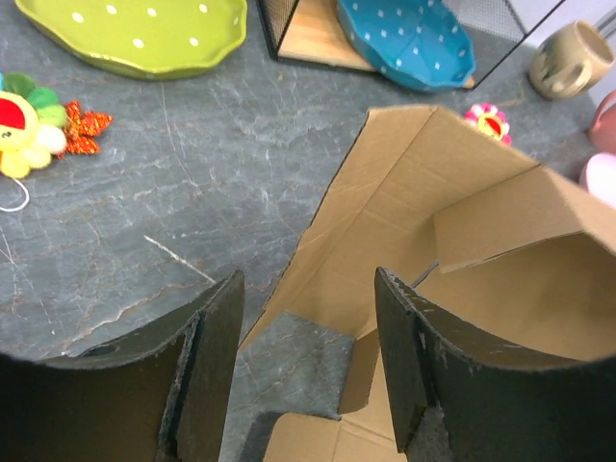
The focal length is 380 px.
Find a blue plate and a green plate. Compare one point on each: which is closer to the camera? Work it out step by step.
Blue plate: at (414, 40), depth ≈ 46.7 cm
Green plate: at (152, 38), depth ≈ 32.6 cm
Compare the depths: 32.6 < 46.7
Closer: green plate
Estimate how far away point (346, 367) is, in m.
0.28
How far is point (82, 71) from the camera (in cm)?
29.6
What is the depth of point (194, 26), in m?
0.35
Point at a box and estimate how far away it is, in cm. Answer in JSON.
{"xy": [418, 163], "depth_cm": 19.2}
